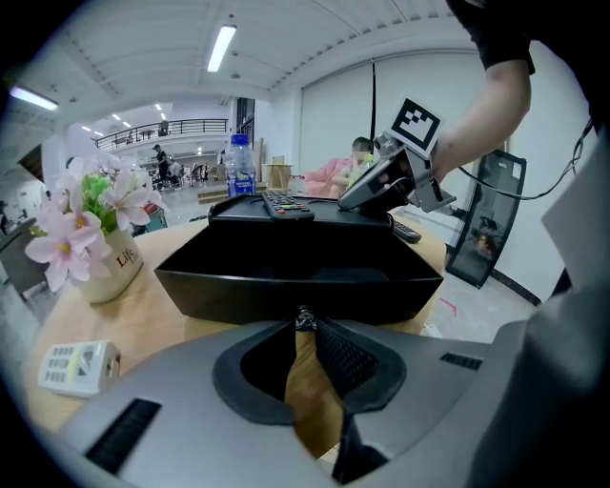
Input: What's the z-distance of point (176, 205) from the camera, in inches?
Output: The depth is 103.6 in.
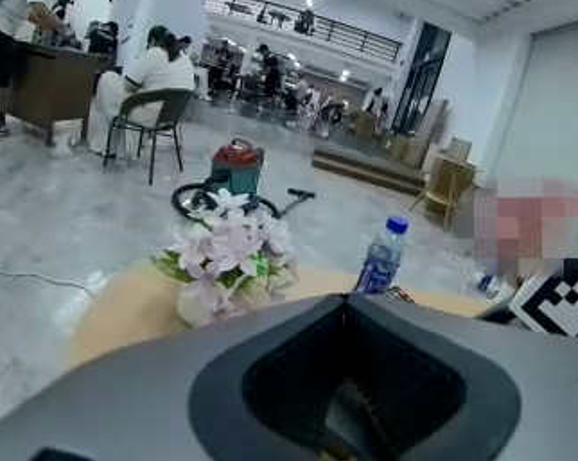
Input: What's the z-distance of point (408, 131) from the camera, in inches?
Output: The depth is 190.2 in.
